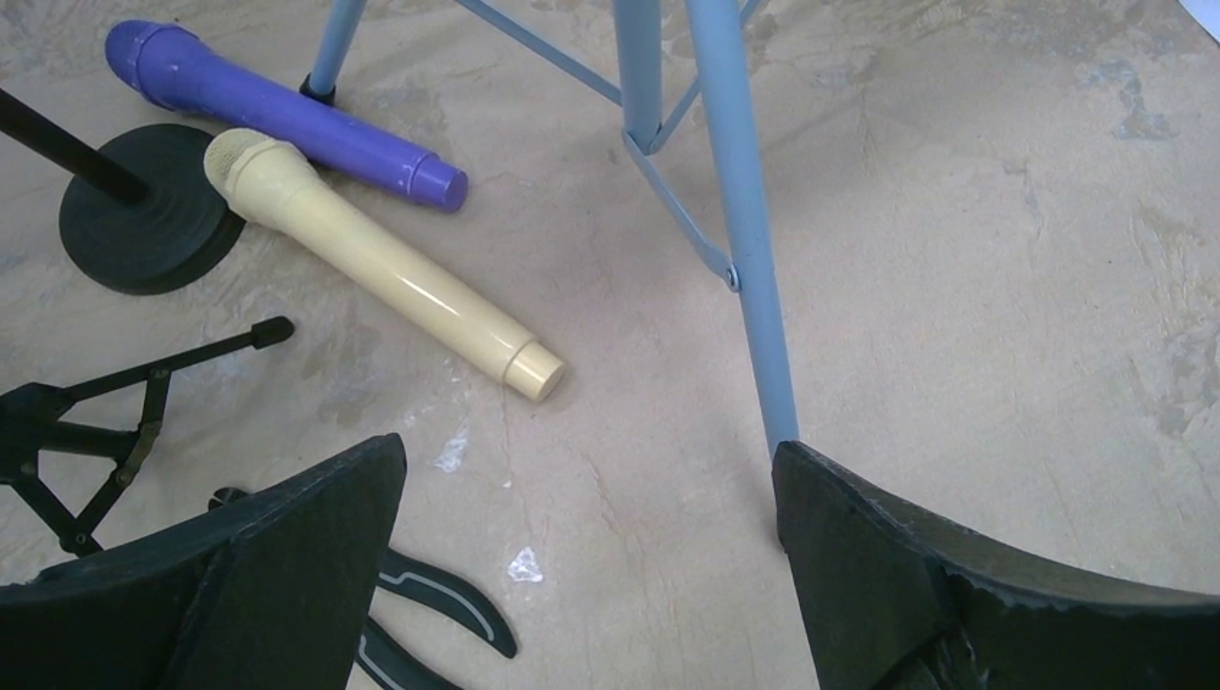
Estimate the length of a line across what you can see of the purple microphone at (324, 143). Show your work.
True span ≈ 23.0 cm
Edges: (109, 37), (456, 208)
Span in pixels = √((456 - 109)² + (208 - 37)²) = 387 px
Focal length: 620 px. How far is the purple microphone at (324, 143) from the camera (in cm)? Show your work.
Distance = focal length · true span / span in pixels = 620 · 23.0 / 387 = 36.8 cm
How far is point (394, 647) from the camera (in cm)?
29.9
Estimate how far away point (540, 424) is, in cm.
32.8
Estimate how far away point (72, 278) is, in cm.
37.2
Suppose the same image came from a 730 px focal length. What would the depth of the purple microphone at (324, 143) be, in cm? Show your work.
Distance = focal length · true span / span in pixels = 730 · 23.0 / 387 = 43.4 cm
